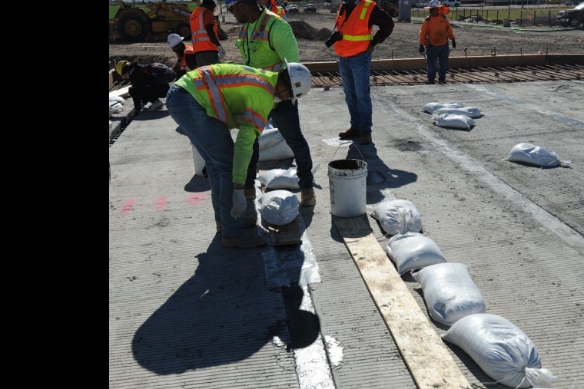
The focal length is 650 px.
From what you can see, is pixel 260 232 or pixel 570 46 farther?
pixel 570 46

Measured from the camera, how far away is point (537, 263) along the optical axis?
4.31m

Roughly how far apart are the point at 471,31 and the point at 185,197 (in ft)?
78.4

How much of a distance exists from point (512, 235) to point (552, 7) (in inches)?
2223

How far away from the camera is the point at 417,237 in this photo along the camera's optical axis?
4407 mm

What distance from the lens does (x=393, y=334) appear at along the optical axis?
3462mm

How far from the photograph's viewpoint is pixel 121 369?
3376 mm

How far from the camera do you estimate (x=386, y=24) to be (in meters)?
7.23

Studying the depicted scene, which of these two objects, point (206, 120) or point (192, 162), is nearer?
point (206, 120)

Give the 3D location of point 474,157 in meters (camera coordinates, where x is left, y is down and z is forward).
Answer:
(-2.00, -0.41, 7.01)

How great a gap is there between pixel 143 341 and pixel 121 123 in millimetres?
6497

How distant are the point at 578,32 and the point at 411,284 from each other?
25.4 metres

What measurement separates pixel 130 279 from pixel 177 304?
1.85 feet

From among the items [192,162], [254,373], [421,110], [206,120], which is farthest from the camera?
[421,110]

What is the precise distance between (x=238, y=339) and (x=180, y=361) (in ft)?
1.13

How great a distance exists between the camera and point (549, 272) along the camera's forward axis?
13.6 feet

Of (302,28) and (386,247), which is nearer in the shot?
(386,247)

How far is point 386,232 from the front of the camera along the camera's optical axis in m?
4.93

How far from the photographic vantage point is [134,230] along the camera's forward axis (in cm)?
538

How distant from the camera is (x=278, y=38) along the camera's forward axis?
18.6 feet

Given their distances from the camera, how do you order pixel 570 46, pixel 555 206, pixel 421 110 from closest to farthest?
pixel 555 206
pixel 421 110
pixel 570 46

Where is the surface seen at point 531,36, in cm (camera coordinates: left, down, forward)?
(-898, -596, 2400)

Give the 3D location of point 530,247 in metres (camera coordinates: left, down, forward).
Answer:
(-1.73, 0.38, 4.59)
